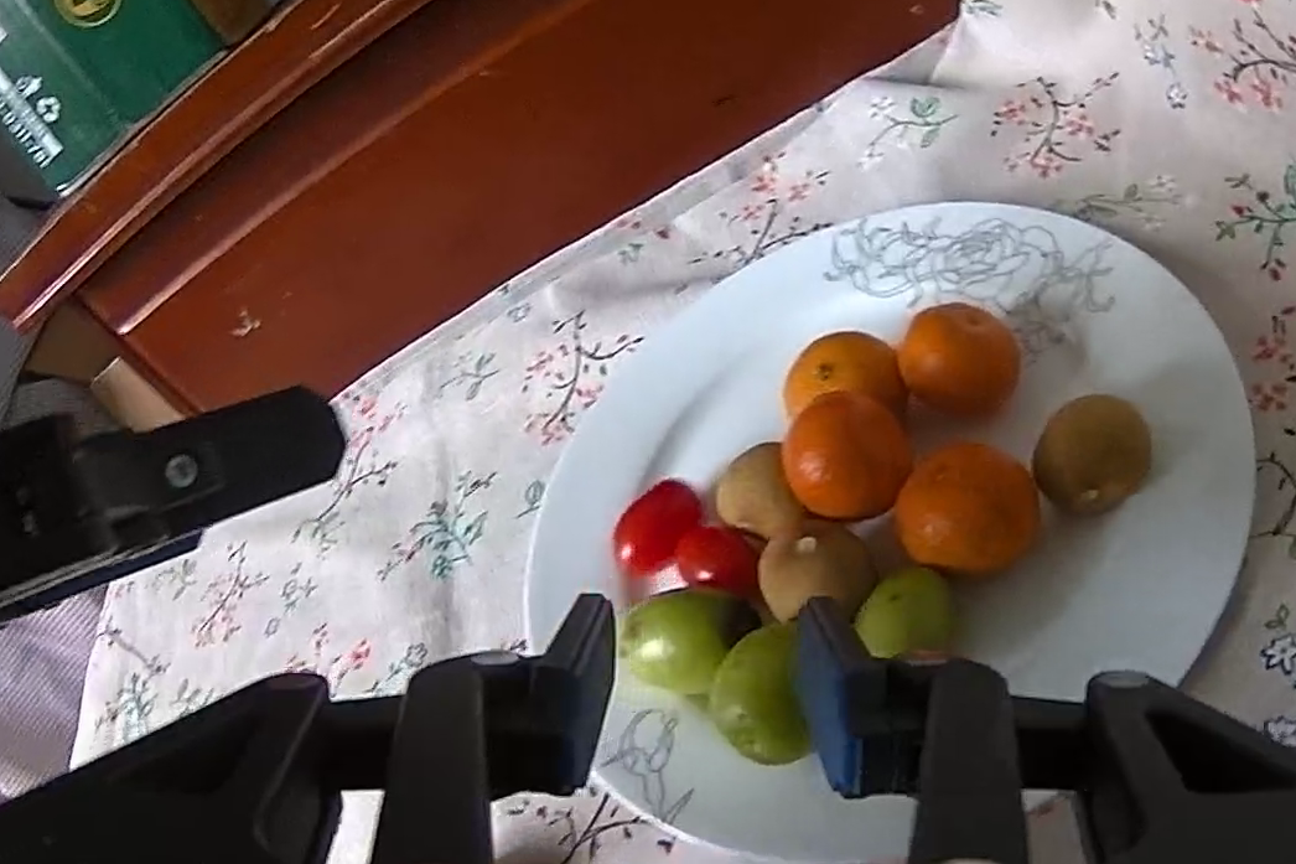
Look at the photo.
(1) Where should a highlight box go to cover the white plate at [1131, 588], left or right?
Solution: Right.
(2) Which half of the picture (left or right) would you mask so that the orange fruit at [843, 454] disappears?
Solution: Right.
